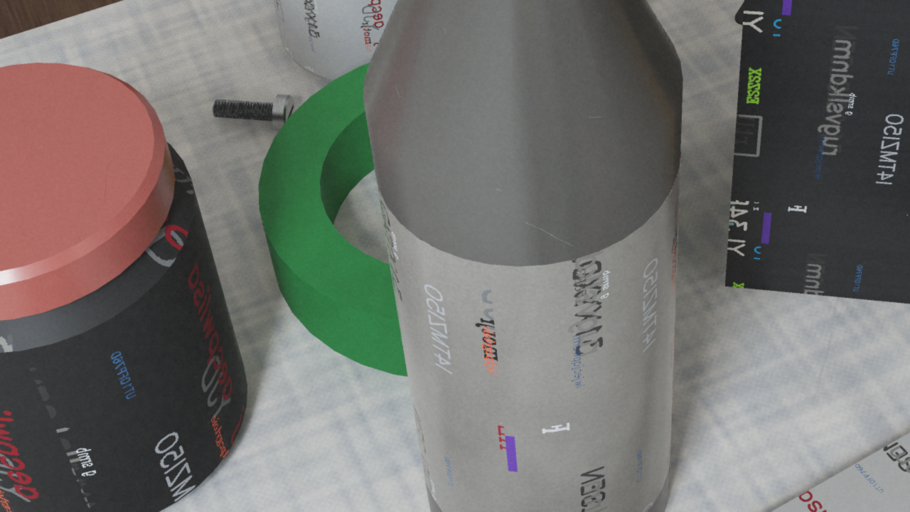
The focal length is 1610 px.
**Question:** Estimate how far from the lens the bolt located at (257, 109) is. Use a full sentence.
**Answer:** Seen from the camera, the bolt located at (257, 109) lies at a depth of 0.503 metres.

**Question:** What's the z-distance of pixel (237, 25) from the camera? Use a full sentence.
**Answer:** Relative to the camera, pixel (237, 25) sits at a depth of 0.544 metres.

**Question:** quick q: pixel (409, 425) farther from cam than pixel (453, 436)?
**Answer:** yep

**Question:** Give me the range from the camera to pixel (218, 33). Use a full sentence.
**Answer:** The camera depth at pixel (218, 33) is 0.542 metres.

**Question:** Distance from the bolt located at (257, 109) to pixel (453, 436)? Use a full sentence.
**Answer:** In the real scene, pixel (453, 436) and the bolt located at (257, 109) are separated by 0.181 metres, point to point.

